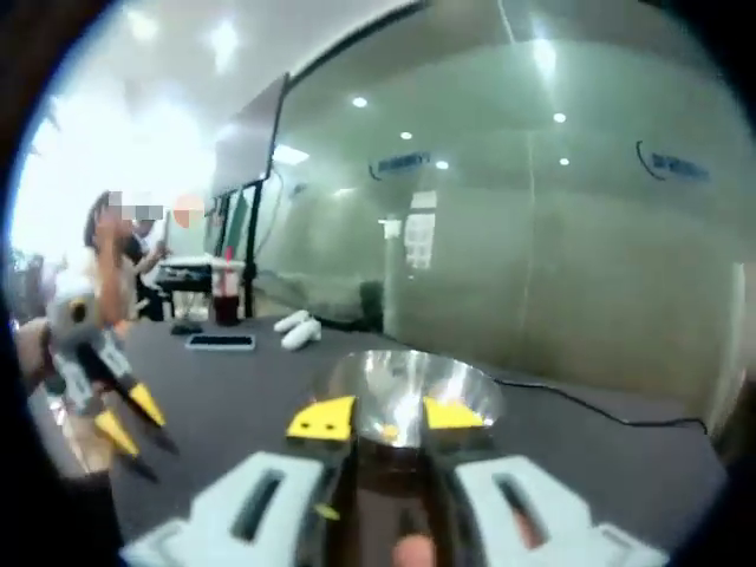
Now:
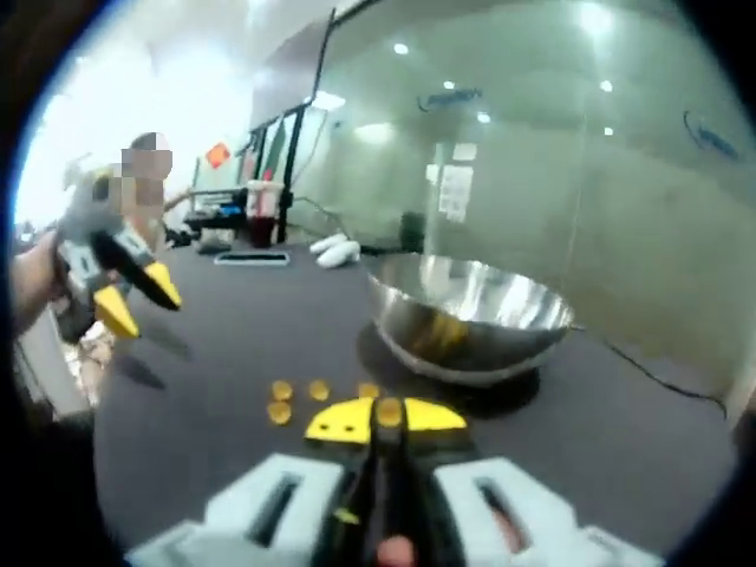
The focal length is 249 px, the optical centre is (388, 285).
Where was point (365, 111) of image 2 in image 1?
[324, 173]
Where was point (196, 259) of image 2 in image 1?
[169, 341]
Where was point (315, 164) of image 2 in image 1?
[278, 231]
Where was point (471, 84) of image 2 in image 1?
[420, 146]
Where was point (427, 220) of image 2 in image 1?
[385, 287]
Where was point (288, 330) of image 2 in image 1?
[258, 423]
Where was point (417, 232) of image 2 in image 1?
[377, 303]
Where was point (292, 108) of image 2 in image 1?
[250, 181]
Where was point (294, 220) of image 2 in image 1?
[261, 285]
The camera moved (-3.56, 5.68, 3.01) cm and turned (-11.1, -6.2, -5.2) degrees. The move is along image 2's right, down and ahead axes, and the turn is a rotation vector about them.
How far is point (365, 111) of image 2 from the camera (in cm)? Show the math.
Match in image 1: (324, 173)
Lens distortion: too large to triangulate
Depth by eye ~ 85.2 cm
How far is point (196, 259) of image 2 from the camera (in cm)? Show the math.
Match in image 1: (169, 341)
Lens distortion: too large to triangulate
Depth by eye ~ 42.5 cm
